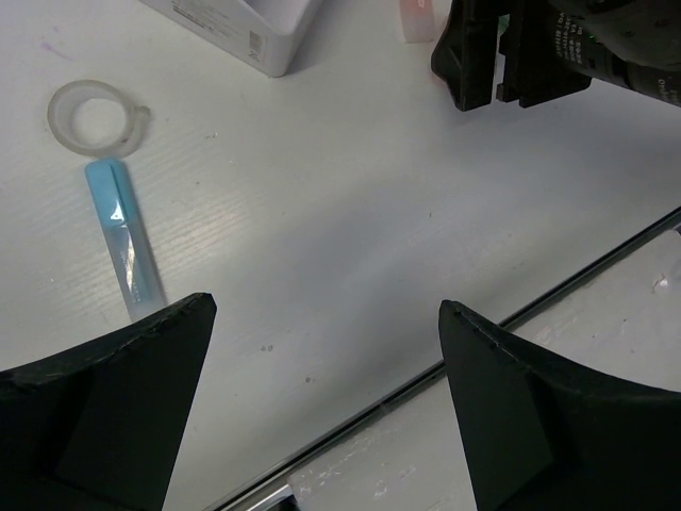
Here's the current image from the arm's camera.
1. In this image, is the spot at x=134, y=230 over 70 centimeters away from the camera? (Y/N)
N
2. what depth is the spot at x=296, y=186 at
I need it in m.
0.312 meters
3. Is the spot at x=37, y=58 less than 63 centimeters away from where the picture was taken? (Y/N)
Y
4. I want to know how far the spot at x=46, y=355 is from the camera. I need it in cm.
28.5 centimeters
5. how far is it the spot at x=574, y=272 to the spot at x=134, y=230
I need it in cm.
35.6 centimeters
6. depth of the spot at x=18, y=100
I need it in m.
0.273 meters
